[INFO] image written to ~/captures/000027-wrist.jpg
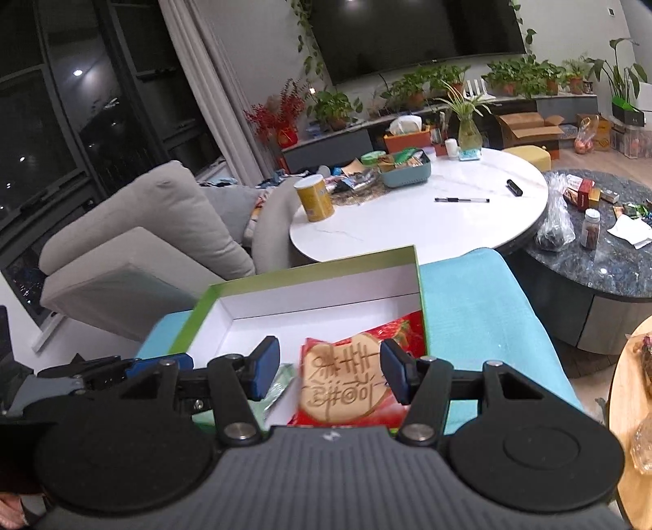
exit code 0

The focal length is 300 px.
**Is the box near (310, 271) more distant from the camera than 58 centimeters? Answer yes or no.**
No.

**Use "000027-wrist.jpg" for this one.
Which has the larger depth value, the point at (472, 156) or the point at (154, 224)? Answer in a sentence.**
The point at (472, 156), it's more distant.

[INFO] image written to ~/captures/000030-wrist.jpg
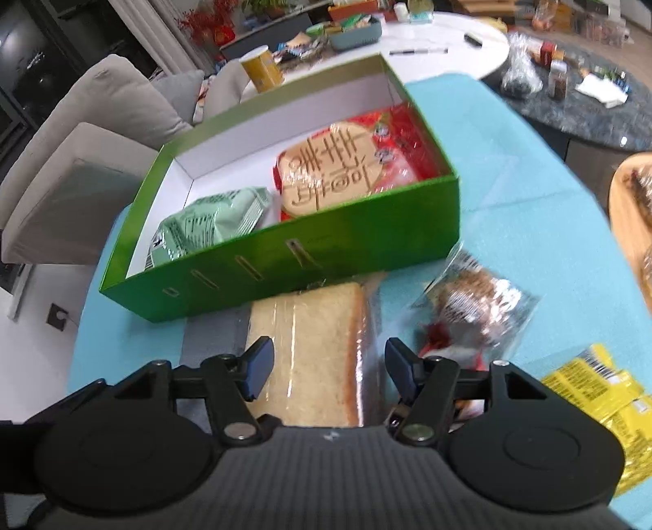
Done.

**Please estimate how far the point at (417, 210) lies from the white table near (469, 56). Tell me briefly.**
Around 60.1 centimeters, point to point.

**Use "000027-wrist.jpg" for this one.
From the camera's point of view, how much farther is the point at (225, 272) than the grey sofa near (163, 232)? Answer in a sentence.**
Depth difference is 13.6 centimeters.

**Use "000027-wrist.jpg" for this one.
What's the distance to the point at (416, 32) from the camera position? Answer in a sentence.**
The depth is 159.5 centimeters.

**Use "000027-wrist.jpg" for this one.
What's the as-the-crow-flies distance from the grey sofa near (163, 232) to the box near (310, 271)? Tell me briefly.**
Roughly 32.2 centimeters.

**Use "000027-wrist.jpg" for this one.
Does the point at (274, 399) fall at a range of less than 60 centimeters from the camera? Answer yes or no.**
Yes.

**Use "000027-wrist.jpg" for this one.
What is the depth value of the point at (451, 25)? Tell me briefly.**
Close to 150.2 centimeters.

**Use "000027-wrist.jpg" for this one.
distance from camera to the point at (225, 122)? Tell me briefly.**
Estimated at 194.1 centimeters.

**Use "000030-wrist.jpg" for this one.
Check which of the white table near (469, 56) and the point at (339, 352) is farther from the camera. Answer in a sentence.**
It would be the white table near (469, 56).

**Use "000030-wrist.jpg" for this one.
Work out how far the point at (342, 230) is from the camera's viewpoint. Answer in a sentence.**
That's 15.5 centimeters.

